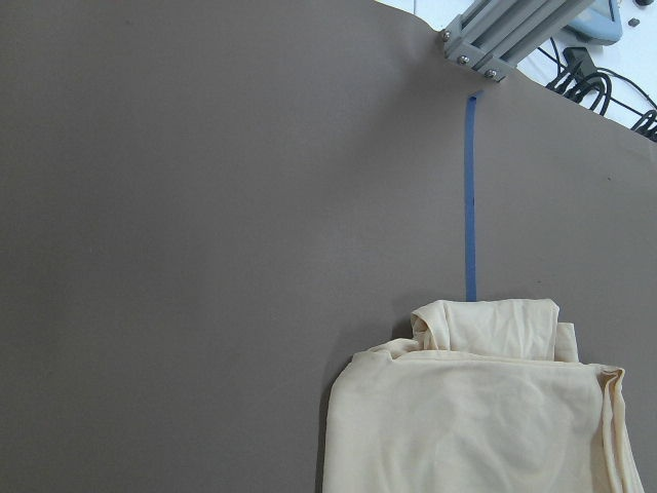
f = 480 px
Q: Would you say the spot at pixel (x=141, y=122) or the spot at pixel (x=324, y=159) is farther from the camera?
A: The spot at pixel (x=324, y=159).
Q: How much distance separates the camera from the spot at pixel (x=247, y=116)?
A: 322 mm.
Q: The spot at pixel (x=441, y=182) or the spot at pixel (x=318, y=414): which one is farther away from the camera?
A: The spot at pixel (x=441, y=182).
